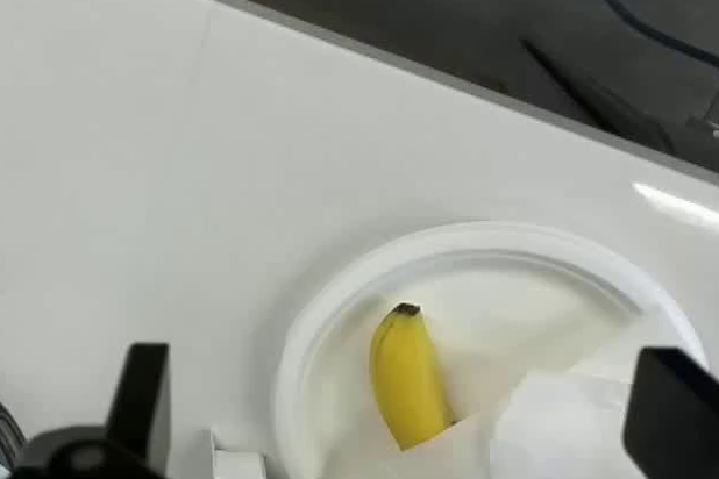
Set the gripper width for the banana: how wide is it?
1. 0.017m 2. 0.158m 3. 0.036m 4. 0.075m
3.
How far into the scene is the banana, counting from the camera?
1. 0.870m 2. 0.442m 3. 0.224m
2.
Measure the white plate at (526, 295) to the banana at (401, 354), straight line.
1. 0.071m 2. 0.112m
1.
